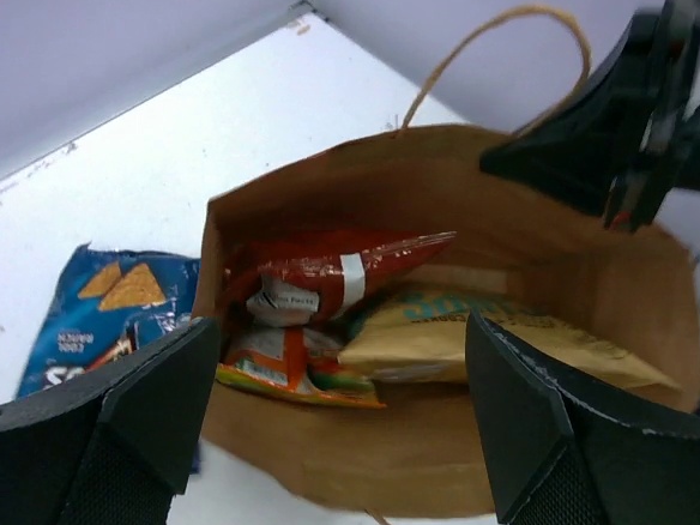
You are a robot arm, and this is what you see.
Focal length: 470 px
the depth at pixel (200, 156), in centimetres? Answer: 61.1
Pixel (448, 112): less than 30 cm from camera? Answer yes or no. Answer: no
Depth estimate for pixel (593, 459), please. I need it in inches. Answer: 2.5
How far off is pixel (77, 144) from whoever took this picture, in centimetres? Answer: 59.0
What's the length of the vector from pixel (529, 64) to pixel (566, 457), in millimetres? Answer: 706
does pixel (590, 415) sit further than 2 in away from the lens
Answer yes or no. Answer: yes
